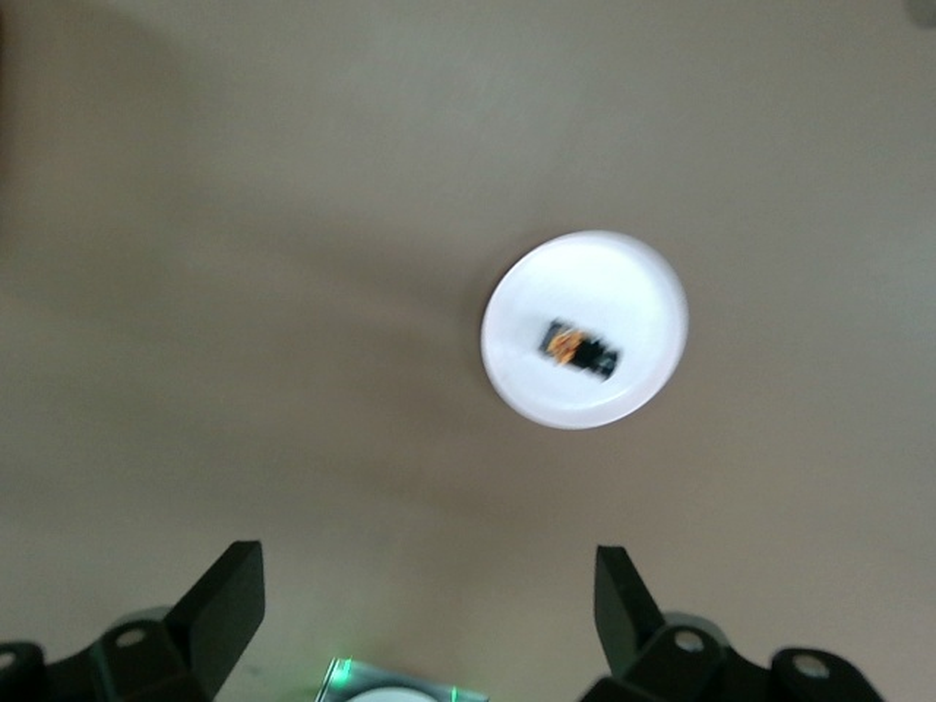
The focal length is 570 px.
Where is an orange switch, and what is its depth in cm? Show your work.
Position in the image: (581, 353)
Endpoints: (544, 336), (615, 366)
Span in the image = √((615 − 544)² + (366 − 336)²) = 77 px
Real span ≈ 7.5 cm
Distance = focal length × real span / span in the image = 570 × 7.5 / 77 = 55.5 cm
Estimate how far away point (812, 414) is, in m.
0.570
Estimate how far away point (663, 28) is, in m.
0.455
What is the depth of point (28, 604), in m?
0.610
